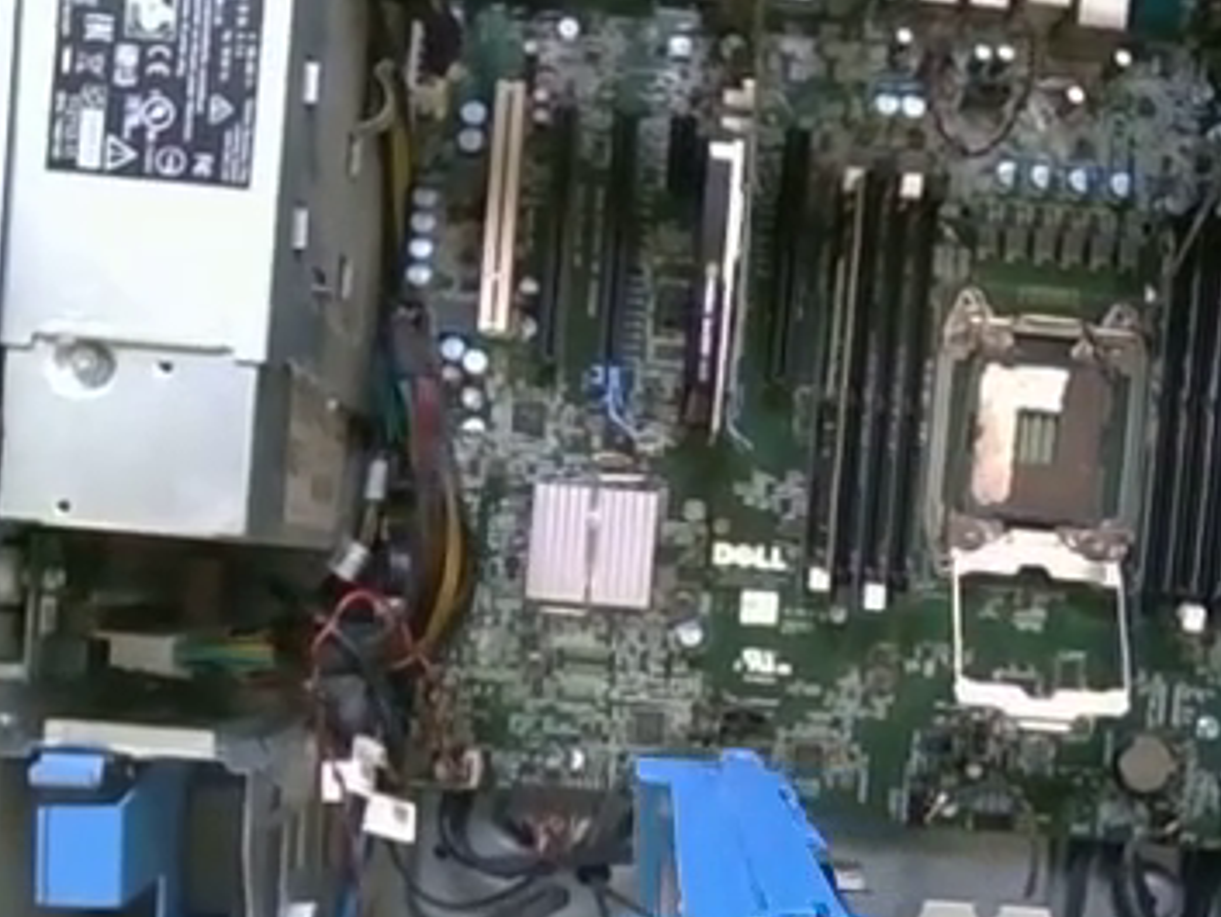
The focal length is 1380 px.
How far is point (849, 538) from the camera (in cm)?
49.5
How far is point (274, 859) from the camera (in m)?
0.397
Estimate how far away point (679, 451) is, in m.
0.494
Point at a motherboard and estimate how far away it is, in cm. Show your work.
Location: (859, 340)
Edge pixels: (819, 804), (862, 23)
Size in pixels = sqrt((862 - 819)^2 + (804 - 23)^2) = 782 px
Actual size: about 28.2 cm
Distance from the camera = focal length * actual size / size in pixels = 1380 * 28.2 / 782 = 49.8 cm
